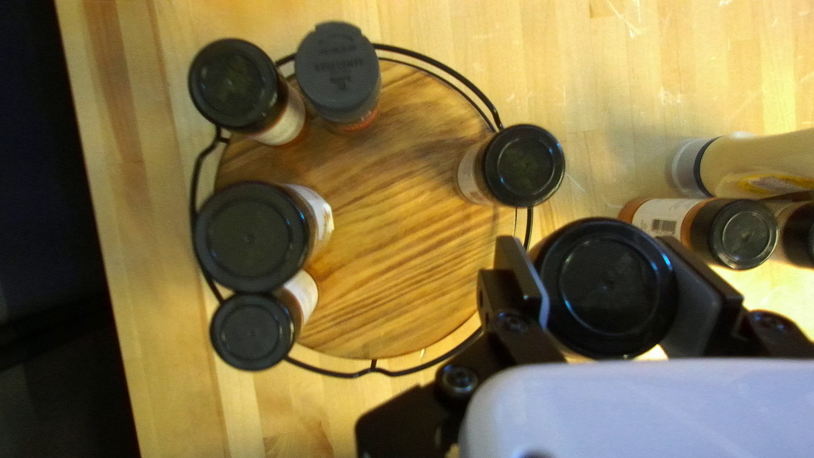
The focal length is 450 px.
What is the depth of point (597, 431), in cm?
6.9
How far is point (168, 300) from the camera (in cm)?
36.1
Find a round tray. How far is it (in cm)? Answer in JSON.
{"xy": [408, 250], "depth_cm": 34.3}
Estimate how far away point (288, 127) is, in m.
0.269
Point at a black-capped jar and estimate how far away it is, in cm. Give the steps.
Position in the image: (247, 99)
Edges: (234, 131), (263, 50)
Size in the image = sqrt((263 - 234)^2 + (131 - 50)^2) = 86 px
True size ≈ 4.3 cm
Distance from the camera = focal length * true size / size in the image = 450 * 4.3 / 86 = 22.5 cm
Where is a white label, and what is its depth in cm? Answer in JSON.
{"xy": [659, 215], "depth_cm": 32.4}
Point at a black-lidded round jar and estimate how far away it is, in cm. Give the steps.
Position in the image: (337, 72)
Edges: (296, 75), (380, 75)
Size in the image = 380 - 296 = 84 px
True size ≈ 4.2 cm
Distance from the camera = focal length * true size / size in the image = 450 * 4.2 / 84 = 22.5 cm
